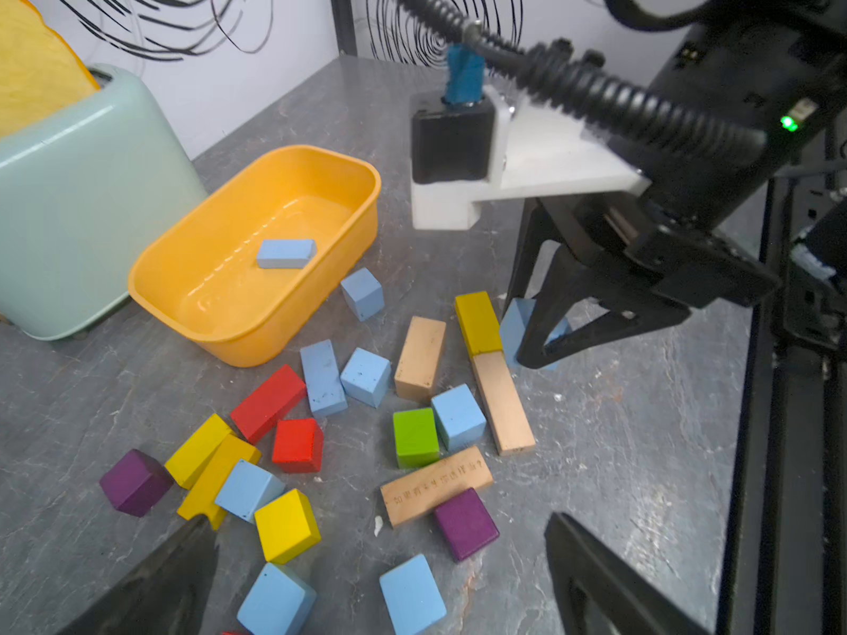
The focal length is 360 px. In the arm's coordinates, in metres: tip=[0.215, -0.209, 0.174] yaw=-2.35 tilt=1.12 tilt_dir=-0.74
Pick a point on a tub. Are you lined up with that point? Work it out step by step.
Tub: at (253, 335)
Spot straight below the gripper: (401, 567)
Error right in the image ≈ -0.112 m
Error up in the image ≈ 0.146 m
Image right, in the arm's axes = (cos(yaw), sin(yaw)) = (cos(-2.35), sin(-2.35)) = (-0.703, -0.711)
Image up, in the arm's axes = (-sin(yaw), cos(yaw)) = (0.711, -0.703)
Move = error right * image right + error up * image up = -0.112 * (-0.703, -0.711) + 0.146 * (0.711, -0.703) = (0.183, -0.023) m
New position = tip + move = (0.215, -0.209) + (0.183, -0.023) = (0.398, -0.232) m
Distance to move = sqrt(0.183^2 + (-0.023)^2) = 0.184 m
Lined up (within 0.02 m)? 0.184 >= 0.02, so no
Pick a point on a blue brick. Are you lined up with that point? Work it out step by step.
Blue brick: at (286, 253)
Spot straight below the gripper: (401, 567)
Error right in the image ≈ -0.115 m
Error up in the image ≈ 0.270 m
Image right, in the arm's axes = (cos(yaw), sin(yaw)) = (cos(-2.35), sin(-2.35)) = (-0.703, -0.711)
Image up, in the arm's axes = (-sin(yaw), cos(yaw)) = (0.711, -0.703)
Move = error right * image right + error up * image up = -0.115 * (-0.703, -0.711) + 0.270 * (0.711, -0.703) = (0.273, -0.108) m
New position = tip + move = (0.215, -0.209) + (0.273, -0.108) = (0.488, -0.317) m
Distance to move = sqrt(0.273^2 + (-0.108)^2) = 0.294 m
Lined up (within 0.02 m)? 0.294 >= 0.02, so no
